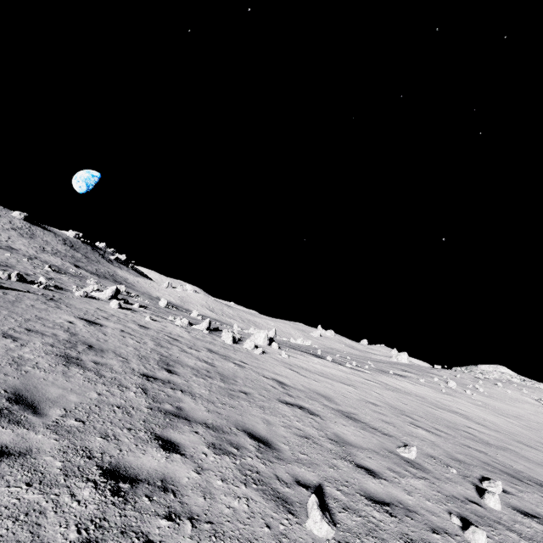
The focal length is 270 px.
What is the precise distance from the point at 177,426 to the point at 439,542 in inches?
179

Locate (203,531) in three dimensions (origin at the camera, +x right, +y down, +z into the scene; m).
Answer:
(-0.75, 2.84, 2.97)

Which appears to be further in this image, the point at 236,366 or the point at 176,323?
the point at 176,323

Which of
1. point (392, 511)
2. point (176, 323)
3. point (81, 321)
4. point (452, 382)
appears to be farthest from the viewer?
point (452, 382)

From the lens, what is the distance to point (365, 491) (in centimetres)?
482

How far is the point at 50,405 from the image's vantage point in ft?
14.6

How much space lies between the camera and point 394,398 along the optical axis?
14484mm

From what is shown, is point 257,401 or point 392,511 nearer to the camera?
point 392,511

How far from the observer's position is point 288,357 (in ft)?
58.4

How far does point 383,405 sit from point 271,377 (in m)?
5.30

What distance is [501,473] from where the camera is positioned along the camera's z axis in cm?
809

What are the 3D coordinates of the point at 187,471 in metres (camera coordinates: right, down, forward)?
(-1.20, 2.86, 3.89)

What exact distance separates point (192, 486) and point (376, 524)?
277cm

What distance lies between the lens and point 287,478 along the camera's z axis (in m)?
4.50

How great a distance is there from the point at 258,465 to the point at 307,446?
1.76 metres

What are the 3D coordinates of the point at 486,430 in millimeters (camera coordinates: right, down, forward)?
(10682, 7901, 13484)

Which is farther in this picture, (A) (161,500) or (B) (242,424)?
(B) (242,424)

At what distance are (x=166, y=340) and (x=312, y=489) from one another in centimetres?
1000

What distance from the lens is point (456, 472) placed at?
711cm

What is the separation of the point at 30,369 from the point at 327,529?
6143mm

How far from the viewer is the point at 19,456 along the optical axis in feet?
10.6

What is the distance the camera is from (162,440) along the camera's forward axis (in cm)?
446

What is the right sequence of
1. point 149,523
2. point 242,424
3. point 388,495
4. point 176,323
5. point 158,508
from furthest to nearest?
point 176,323 → point 242,424 → point 388,495 → point 158,508 → point 149,523
